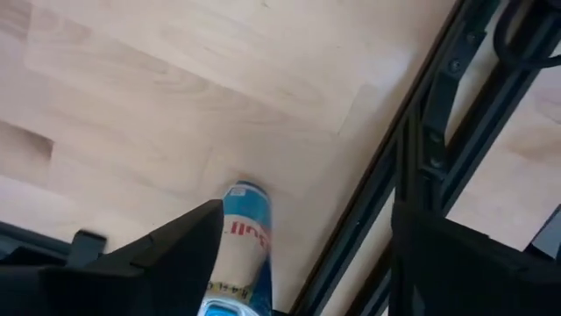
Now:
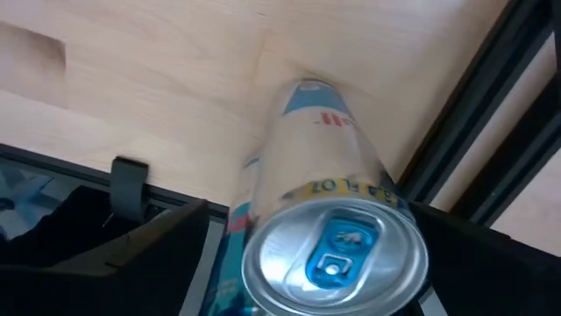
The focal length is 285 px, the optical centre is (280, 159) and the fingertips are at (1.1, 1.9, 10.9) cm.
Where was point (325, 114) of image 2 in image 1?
[235, 223]
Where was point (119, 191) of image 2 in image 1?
[77, 258]
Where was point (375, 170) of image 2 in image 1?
[249, 276]
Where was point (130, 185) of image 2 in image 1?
[87, 255]
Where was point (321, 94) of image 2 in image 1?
[243, 201]
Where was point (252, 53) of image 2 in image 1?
[200, 159]
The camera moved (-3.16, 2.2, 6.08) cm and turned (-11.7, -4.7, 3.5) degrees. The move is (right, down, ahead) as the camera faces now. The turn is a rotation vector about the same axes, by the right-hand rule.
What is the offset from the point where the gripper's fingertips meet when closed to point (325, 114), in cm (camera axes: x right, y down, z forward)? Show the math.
In image 1: (235, 223)
Lens distortion: small
With the camera's turn undone = (235, 223) rotated by (11.7, 4.7, -3.5) degrees = (262, 165)
Shift in x = 262 - 325 = -63 px
Pixels from centre = 262 - 280 = -18 px
Depth = (focal length * move right - pixels from centre * move ahead) / shift = (285 * (-3.16) - (-18) * 6.08) / (-63) = (-900.6 - (-109.44)) / (-63) = -791.16 / (-63) = 12.6 cm
Right of the camera = (x - centre x) * depth / focal length = (325 - 280) * 12.6 / 285 = 2.0 cm
Down from the camera = (y - centre y) * depth / focal length = (114 - 159) * 12.6 / 285 = -2.0 cm
From the fingertips = (right, down, depth) - fingertips = (2.0, -2.0, 12.6) - (1.1, 1.9, 10.9) = (0.9, -3.9, 1.7) cm
Is that point where the fingertips would close? no
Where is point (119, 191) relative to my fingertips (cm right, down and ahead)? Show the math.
In image 1: (77, 258)
Lens distortion: small, but there's too little parallax to triangulate reliably
Depth by eye ≈ 22.5 cm
Right of the camera = (x - centre x) * depth / focal length = (119 - 280) * 22.5 / 285 = -12.7 cm
Down from the camera = (y - centre y) * depth / focal length = (191 - 159) * 22.5 / 285 = 2.5 cm
From the fingertips = (right, down, depth) - fingertips = (-12.7, 2.5, 22.5) - (1.1, 1.9, 10.9) = (-13.8, 0.6, 11.6) cm
Is that point where the fingertips would close? no
